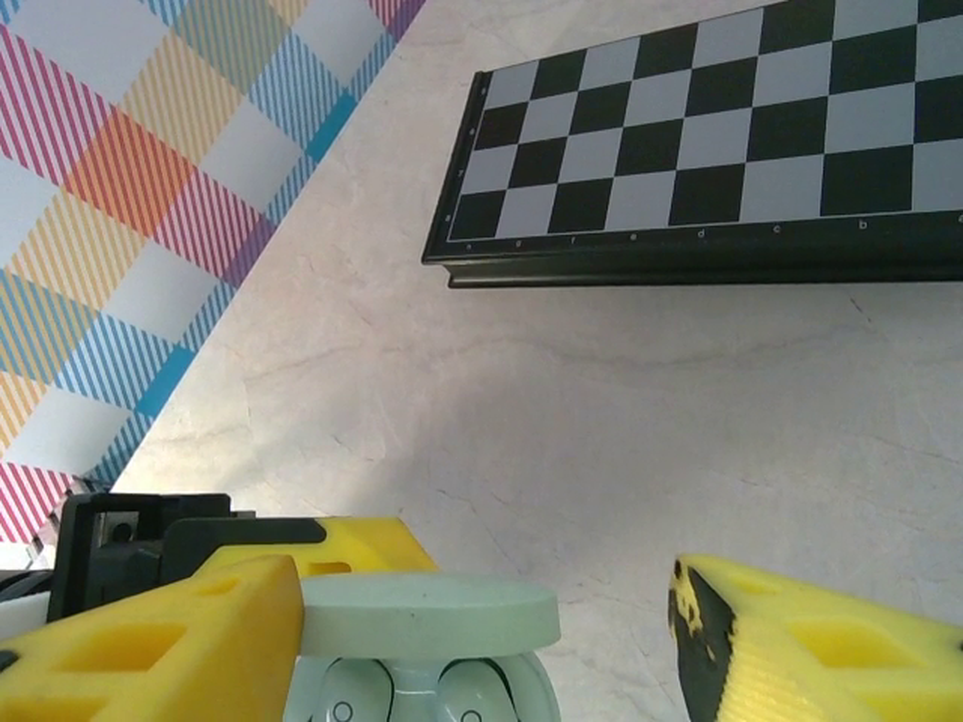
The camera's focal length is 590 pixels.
(1) What offset, measured in the gripper's frame, separates the fingertips from the lid @ 429,614? Use centimeters.
Solution: 0.9 cm left, 0.4 cm down, 0.2 cm back
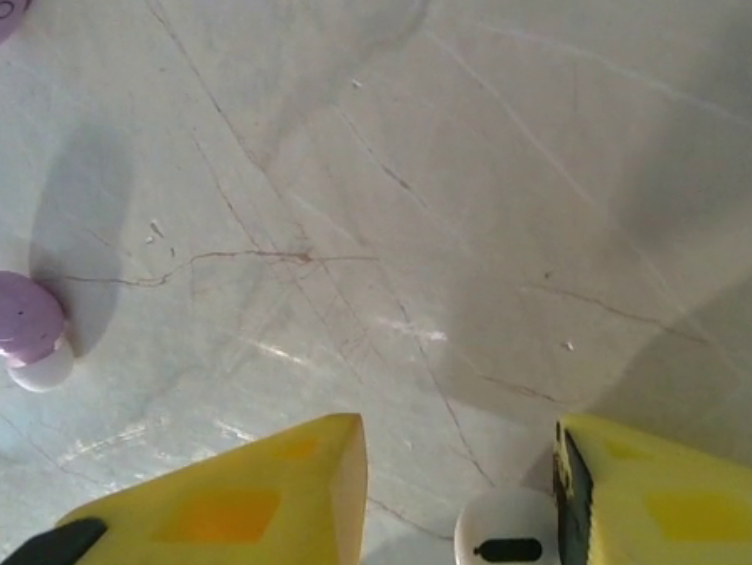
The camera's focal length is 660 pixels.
(2) What offset, measured in the gripper's frame, separates the fingertips from the white bud @ 512,552? Use centimeters.
Solution: 0.7 cm right, 1.4 cm down, 0.6 cm back
